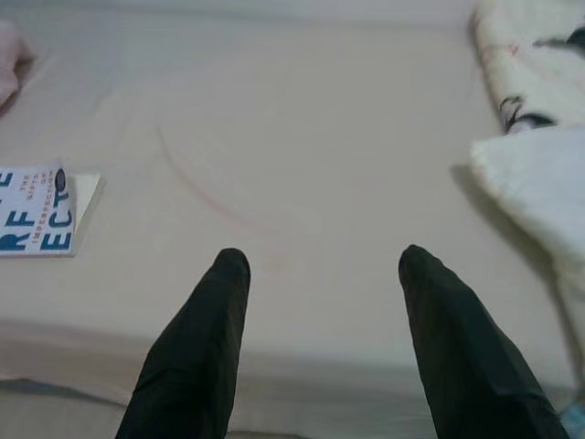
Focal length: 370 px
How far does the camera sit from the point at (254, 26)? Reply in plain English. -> Seen from the camera, the point at (254, 26) lies at a depth of 924 millimeters.
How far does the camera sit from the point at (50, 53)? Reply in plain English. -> Seen from the camera, the point at (50, 53) lies at a depth of 891 millimeters.
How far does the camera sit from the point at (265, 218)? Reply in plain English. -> Seen from the camera, the point at (265, 218) lies at a depth of 538 millimeters.
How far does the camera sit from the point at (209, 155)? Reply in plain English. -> Seen from the camera, the point at (209, 155) lies at a depth of 629 millimeters.
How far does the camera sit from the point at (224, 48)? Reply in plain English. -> Seen from the camera, the point at (224, 48) lies at a depth of 857 millimeters.
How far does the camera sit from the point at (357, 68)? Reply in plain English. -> Seen from the camera, the point at (357, 68) lies at a depth of 802 millimeters.
